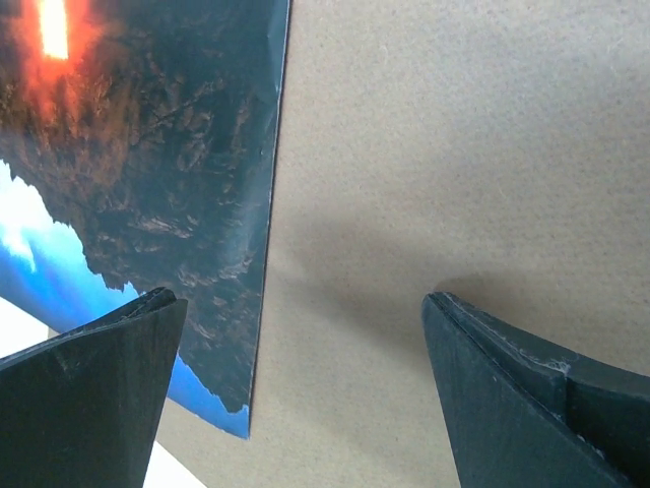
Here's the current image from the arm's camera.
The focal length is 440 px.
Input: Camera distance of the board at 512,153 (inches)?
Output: about 5.3 inches
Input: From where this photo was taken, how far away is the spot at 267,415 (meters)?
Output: about 0.204 meters
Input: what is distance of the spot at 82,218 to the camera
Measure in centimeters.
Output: about 24.6 centimeters
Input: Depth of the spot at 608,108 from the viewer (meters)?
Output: about 0.120 meters
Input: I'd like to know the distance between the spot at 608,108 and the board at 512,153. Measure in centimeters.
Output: about 2.6 centimeters
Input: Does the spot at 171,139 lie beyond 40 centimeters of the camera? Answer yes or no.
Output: no
